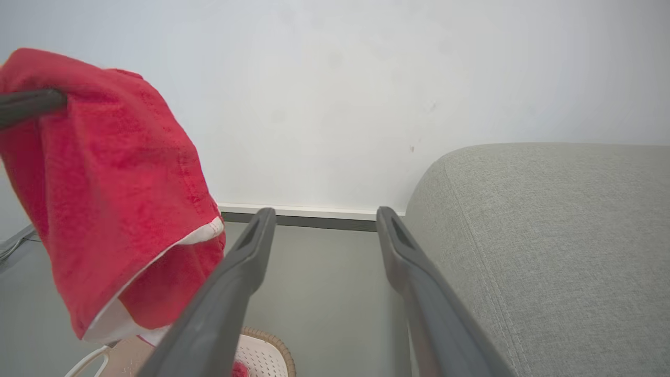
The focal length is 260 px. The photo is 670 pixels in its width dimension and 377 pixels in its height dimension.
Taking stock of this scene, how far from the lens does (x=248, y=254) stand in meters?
0.089

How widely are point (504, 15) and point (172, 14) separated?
23.02 inches

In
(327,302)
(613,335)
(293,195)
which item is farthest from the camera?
(293,195)

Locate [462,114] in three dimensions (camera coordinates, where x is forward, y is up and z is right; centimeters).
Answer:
(49.1, 18.0, 24.4)

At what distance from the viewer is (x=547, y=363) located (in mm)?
161

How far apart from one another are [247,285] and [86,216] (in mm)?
149

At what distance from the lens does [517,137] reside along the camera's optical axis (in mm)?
499

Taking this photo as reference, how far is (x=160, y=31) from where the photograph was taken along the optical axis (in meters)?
0.480

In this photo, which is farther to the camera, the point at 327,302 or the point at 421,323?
the point at 327,302

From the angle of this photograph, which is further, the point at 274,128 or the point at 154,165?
the point at 274,128

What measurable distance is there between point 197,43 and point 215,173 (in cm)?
30.0

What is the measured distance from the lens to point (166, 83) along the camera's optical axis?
1.779ft

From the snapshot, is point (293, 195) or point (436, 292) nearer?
point (436, 292)

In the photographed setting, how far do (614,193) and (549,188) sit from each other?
0.190ft

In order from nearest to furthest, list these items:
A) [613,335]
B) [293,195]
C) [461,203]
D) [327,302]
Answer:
1. [613,335]
2. [461,203]
3. [327,302]
4. [293,195]

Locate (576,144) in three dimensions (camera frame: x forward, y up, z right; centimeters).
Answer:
(35.0, 8.9, 34.1)

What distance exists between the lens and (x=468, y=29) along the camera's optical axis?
1.343 feet

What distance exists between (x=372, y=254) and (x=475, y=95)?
16.26 inches

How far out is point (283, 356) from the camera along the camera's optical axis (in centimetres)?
34.7

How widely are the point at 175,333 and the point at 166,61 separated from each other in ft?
2.118

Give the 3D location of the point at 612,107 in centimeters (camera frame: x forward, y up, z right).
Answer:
(43.8, 18.2, 50.3)

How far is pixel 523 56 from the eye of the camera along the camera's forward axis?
1.371 ft

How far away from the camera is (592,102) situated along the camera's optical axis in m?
0.439
